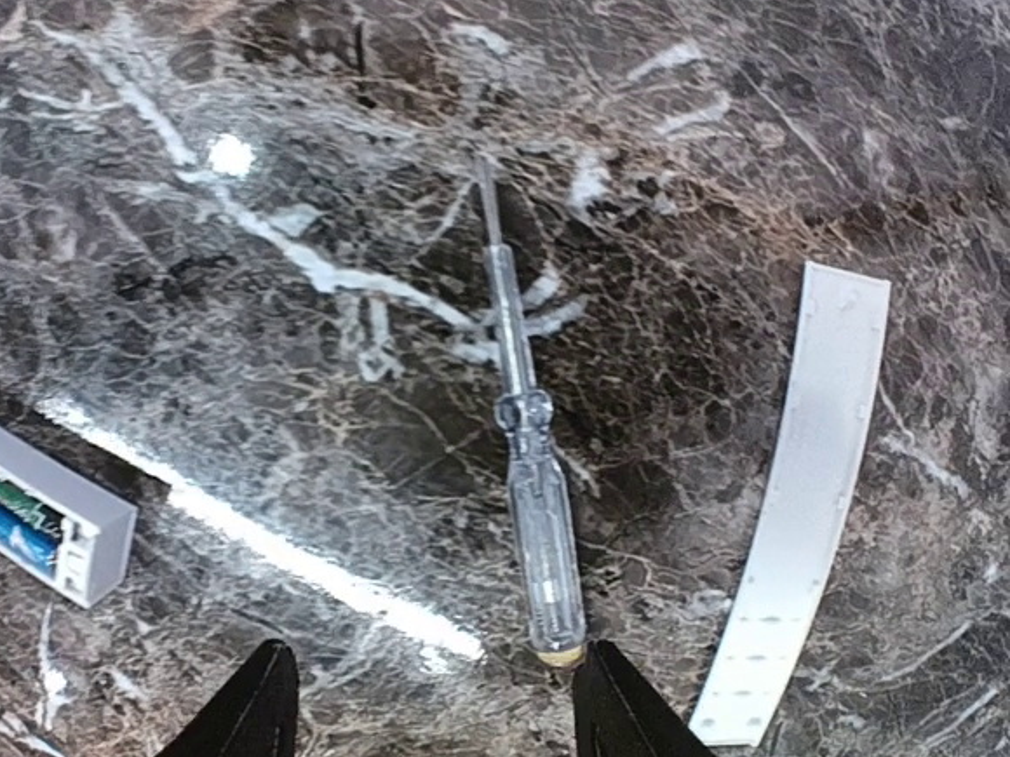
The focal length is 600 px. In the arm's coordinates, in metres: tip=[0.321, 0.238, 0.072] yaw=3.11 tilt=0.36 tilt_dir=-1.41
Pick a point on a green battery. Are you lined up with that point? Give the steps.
Green battery: pixel (28, 510)
Going straight down, the gripper lands at: (455, 543)
Error right in the picture ~ -0.121 m
Error up in the picture ~ 0.007 m
Picture right, in the arm's axes = (cos(yaw), sin(yaw)) = (cos(3.11), sin(3.11)) = (-1.000, 0.032)
Picture up, in the arm's axes = (-sin(yaw), cos(yaw)) = (-0.032, -1.000)
Move = error right * picture right + error up * picture up = -0.121 * (-1.000, 0.032) + 0.007 * (-0.032, -1.000) = (0.121, -0.011) m
New position = tip + move = (0.321, 0.238) + (0.121, -0.011) = (0.442, 0.227) m
Distance to move = sqrt(0.121**2 + (-0.011)**2) = 0.121 m
Lined up (within 0.02 m)? 0.121 >= 0.02, so no
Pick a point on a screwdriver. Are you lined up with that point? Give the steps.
Screwdriver: pixel (535, 488)
Going straight down, the gripper lands at: (455, 543)
Error right in the picture ~ 0.021 m
Error up in the picture ~ 0.016 m
Picture right, in the arm's axes = (cos(yaw), sin(yaw)) = (cos(3.11), sin(3.11)) = (-1.000, 0.032)
Picture up, in the arm's axes = (-sin(yaw), cos(yaw)) = (-0.032, -1.000)
Move = error right * picture right + error up * picture up = 0.021 * (-1.000, 0.032) + 0.016 * (-0.032, -1.000) = (-0.022, -0.015) m
New position = tip + move = (0.321, 0.238) + (-0.022, -0.015) = (0.299, 0.223) m
Distance to move = sqrt((-0.022)**2 + (-0.015)**2) = 0.027 m
Lined up (within 0.02 m)? 0.027 >= 0.02, so no
